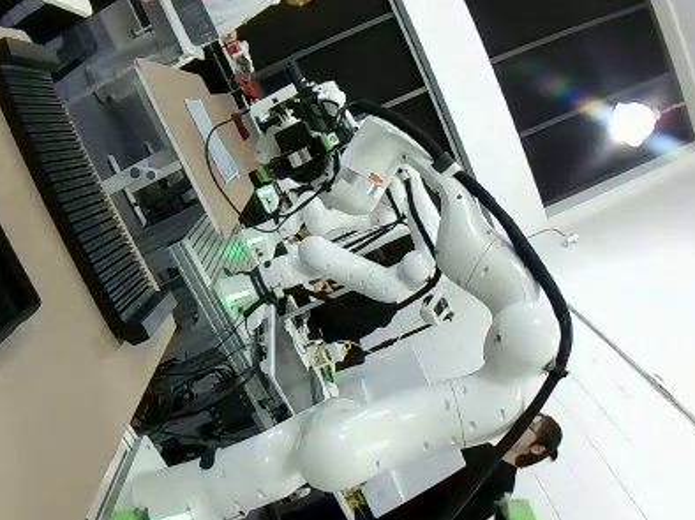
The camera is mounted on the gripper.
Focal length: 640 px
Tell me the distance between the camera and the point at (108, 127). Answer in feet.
12.7
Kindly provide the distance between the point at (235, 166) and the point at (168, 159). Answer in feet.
1.9
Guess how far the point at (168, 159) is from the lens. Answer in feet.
6.6
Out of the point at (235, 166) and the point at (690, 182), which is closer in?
point at (235, 166)
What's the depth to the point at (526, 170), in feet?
16.4
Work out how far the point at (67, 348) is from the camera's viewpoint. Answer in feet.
2.3
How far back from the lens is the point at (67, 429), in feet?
2.1
